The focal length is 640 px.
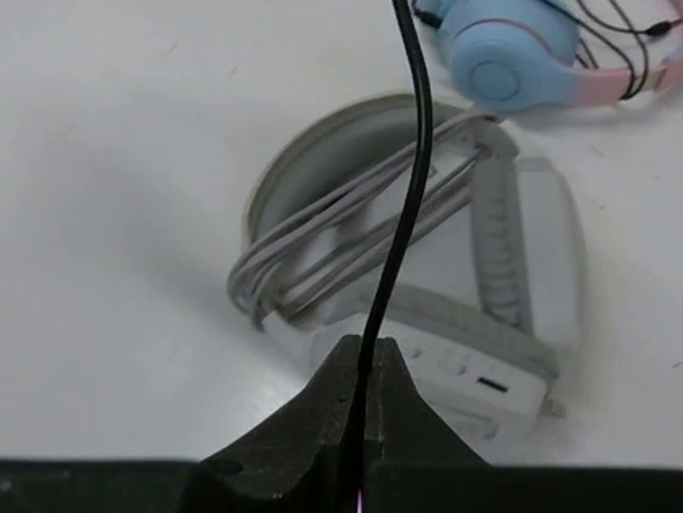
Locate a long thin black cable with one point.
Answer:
(421, 130)

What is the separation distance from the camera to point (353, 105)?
1.341 ft

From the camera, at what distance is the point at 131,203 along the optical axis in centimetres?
46.2

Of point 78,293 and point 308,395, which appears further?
point 78,293

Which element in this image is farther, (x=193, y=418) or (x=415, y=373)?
(x=193, y=418)

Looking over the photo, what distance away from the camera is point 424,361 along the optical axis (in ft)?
0.898

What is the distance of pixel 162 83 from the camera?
1.677ft

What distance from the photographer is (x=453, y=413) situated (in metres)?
0.283

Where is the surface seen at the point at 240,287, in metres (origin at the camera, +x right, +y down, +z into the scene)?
(-0.057, 0.018, 0.365)

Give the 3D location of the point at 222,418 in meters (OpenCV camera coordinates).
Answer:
(-0.069, 0.095, 0.375)

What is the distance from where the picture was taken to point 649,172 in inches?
15.63

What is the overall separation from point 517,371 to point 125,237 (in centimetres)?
29.2

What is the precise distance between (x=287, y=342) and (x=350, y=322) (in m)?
0.052

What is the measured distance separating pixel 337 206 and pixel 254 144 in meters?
0.121

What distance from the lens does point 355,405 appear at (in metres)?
0.099

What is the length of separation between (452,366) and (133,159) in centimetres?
31.2

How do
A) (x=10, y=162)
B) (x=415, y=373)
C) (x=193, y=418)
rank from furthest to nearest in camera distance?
1. (x=10, y=162)
2. (x=193, y=418)
3. (x=415, y=373)

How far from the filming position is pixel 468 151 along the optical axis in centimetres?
42.0
